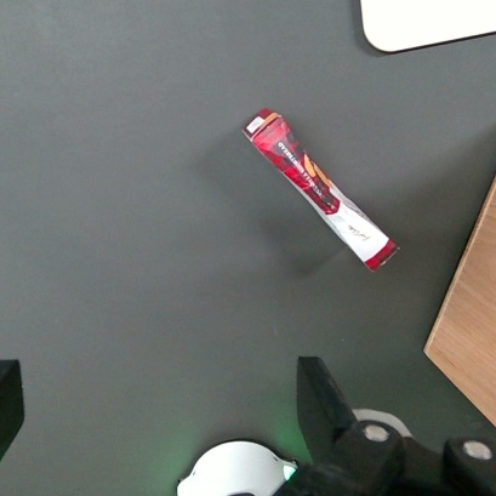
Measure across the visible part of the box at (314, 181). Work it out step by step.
True span ~ 21.9 cm
Edge pixels: (255, 117), (386, 259)
Span in pixels = sqrt((386 - 255)**2 + (259 - 117)**2) = 193 px
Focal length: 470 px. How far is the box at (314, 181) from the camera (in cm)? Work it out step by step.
Depth = focal length * true span / span in pixels = 470 * 21.9 / 193 = 53.3 cm
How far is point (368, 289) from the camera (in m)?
0.649
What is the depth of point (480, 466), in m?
0.089
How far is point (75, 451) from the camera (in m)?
0.710
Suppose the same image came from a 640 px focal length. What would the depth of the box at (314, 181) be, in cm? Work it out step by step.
Depth = focal length * true span / span in pixels = 640 * 21.9 / 193 = 72.6 cm
